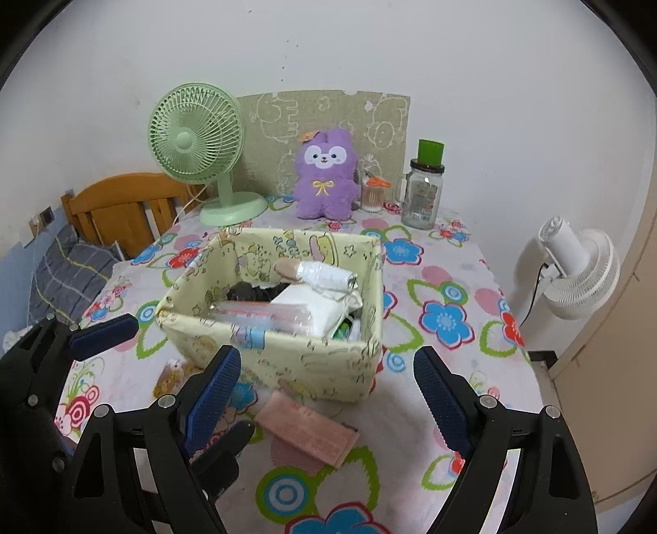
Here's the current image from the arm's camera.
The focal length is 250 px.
Can you tell me whether the spot at (x=203, y=343) or the spot at (x=412, y=286) is closer to the camera? Answer: The spot at (x=203, y=343).
Can you tell me whether the spot at (x=335, y=438) or the spot at (x=228, y=242) is closer to the camera? Answer: The spot at (x=335, y=438).
Can you tell me whether the spot at (x=159, y=385) or the spot at (x=161, y=97) is closer to the camera? Answer: The spot at (x=159, y=385).
I'd like the distance from the camera to the spot at (x=503, y=394). Answer: 21.4cm.
Say how far the spot at (x=228, y=242) is from the spot at (x=203, y=343). Answer: 14.8cm.
